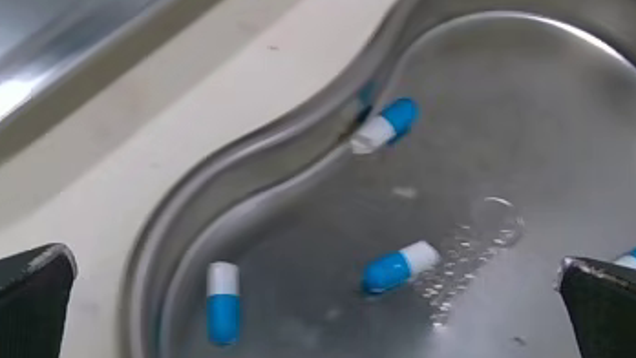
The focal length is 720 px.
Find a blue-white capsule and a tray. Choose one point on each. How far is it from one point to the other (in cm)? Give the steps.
Blue-white capsule: at (393, 121), depth ≈ 19.5 cm
Tray: at (563, 83), depth ≈ 21.1 cm
Gap in the image plane ≈ 5.5 cm
Depth gap = 21.1 - 19.5 = 1.6 cm
Straight-line distance = √(gap in the image plane² + depth gap²) = √(5.5² + 1.6²) = 5.7 cm
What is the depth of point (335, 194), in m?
0.19
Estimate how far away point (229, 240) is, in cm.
18.1
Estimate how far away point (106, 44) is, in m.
0.19
